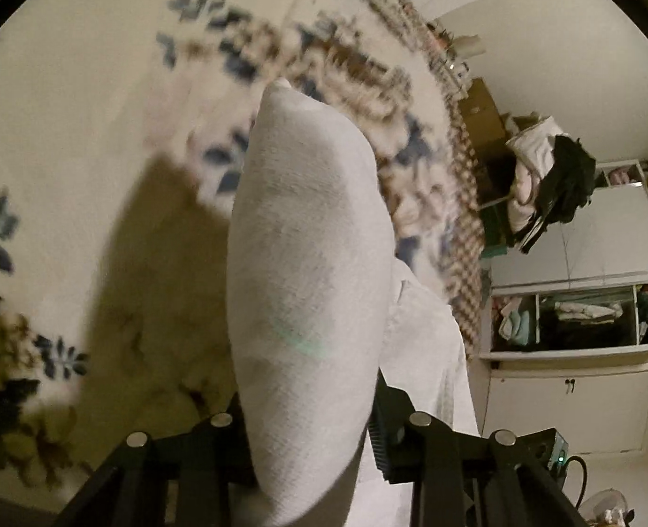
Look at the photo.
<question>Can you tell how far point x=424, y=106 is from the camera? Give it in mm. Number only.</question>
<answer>466</answer>
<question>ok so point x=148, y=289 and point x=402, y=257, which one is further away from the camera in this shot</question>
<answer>point x=402, y=257</answer>
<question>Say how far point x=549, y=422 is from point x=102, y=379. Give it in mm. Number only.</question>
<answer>3369</answer>
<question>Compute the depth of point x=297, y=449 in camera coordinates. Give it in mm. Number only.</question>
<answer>64</answer>
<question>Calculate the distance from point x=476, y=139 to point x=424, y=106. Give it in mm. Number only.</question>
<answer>1573</answer>
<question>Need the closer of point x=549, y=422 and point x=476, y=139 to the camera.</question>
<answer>point x=476, y=139</answer>
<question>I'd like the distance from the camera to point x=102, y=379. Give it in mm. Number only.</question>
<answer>116</answer>
